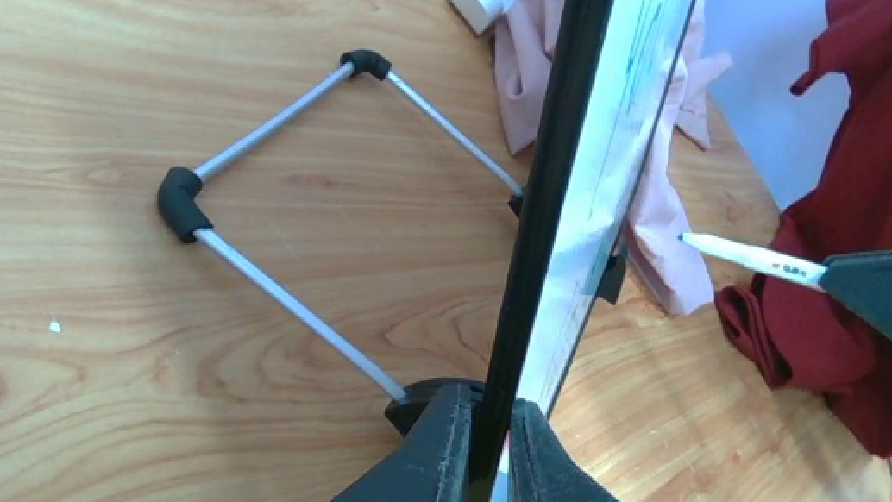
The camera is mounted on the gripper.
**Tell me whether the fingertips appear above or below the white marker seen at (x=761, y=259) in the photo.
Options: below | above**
below

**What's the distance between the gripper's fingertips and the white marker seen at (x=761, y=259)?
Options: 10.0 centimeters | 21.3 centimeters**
21.3 centimeters

